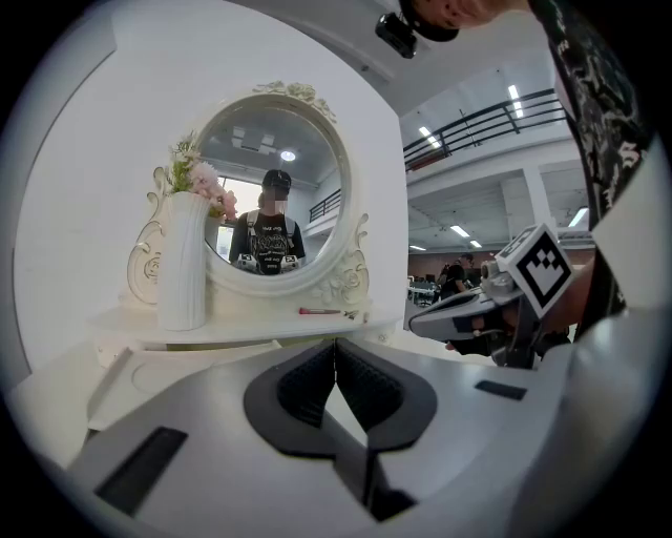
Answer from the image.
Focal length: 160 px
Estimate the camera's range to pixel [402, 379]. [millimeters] Looks like 56 mm.
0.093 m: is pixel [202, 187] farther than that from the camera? Yes.
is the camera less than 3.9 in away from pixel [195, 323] No.
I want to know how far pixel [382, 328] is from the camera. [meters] 0.403 m.
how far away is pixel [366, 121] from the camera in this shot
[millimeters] Looks like 575 mm.
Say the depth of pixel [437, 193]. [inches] It's roughly 94.1 in from the lens.
